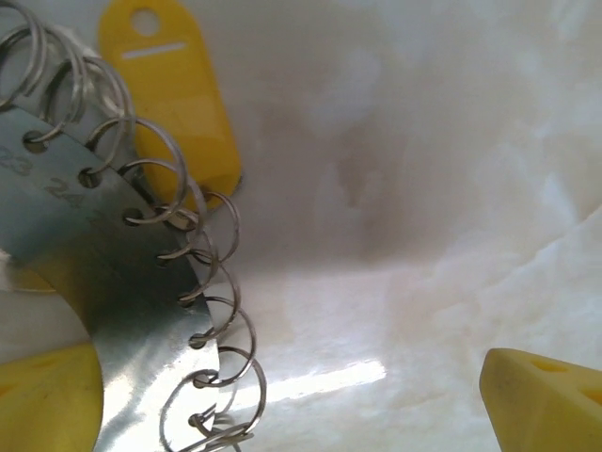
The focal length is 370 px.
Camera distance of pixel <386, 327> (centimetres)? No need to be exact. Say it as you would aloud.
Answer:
Twelve centimetres.
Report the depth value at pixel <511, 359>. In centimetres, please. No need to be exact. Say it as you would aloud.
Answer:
Eight centimetres.
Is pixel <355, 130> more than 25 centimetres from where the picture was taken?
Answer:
No.
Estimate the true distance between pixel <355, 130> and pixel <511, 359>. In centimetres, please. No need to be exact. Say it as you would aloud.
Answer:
Seven centimetres.
